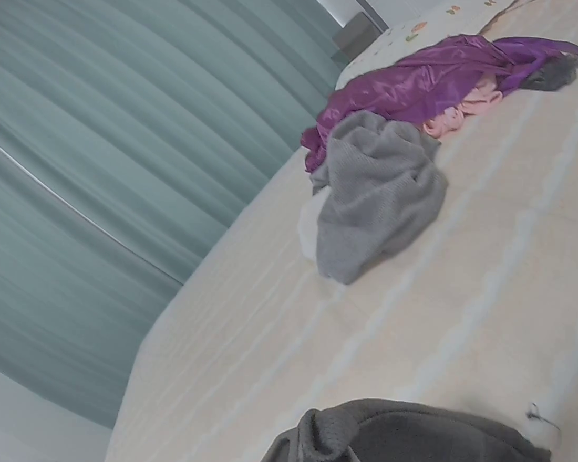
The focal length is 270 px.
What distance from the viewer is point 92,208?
4.425ft

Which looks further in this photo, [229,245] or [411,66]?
[229,245]

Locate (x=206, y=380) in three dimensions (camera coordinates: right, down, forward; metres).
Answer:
(-0.146, 0.251, 0.412)

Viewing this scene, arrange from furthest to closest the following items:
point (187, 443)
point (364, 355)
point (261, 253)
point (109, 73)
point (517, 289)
point (109, 73), point (261, 253), point (187, 443), point (364, 355), point (517, 289)

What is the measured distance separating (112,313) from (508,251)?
1.963m

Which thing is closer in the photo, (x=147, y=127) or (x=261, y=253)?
(x=261, y=253)

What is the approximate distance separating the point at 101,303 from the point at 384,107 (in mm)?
1858

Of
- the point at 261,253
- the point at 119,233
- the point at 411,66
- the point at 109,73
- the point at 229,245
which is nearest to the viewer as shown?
the point at 411,66

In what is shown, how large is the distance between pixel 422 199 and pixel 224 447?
0.367 metres

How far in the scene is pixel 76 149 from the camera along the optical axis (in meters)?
1.243

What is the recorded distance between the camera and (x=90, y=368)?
5.208 feet

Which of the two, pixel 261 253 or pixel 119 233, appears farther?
pixel 119 233

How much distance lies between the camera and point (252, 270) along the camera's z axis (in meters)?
0.578

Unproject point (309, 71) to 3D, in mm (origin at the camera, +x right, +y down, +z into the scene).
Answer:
(104, -904, 1473)

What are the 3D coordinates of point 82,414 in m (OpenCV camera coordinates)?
(-1.812, 1.442, 1.636)

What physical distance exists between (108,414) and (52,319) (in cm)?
99.9

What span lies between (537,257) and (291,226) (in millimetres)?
457

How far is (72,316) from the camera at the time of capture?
1.474 meters

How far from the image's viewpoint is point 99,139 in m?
1.264

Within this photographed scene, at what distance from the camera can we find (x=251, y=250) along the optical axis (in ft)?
2.234

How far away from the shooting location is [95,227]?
1.385m

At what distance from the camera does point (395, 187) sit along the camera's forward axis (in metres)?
0.255

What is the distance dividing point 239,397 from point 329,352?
0.156 m
